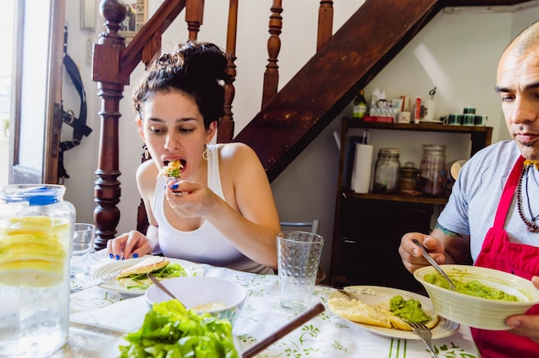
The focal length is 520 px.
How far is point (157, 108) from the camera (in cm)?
121.4
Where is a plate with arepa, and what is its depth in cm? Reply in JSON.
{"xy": [378, 313], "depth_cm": 85.4}
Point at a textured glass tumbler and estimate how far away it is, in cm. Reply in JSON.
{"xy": [298, 268], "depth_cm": 89.9}
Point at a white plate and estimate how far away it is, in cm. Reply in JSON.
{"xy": [390, 293], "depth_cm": 98.5}
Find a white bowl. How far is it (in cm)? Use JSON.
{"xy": [480, 305], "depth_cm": 78.4}
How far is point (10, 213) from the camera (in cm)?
69.3
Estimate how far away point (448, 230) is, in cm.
133.3
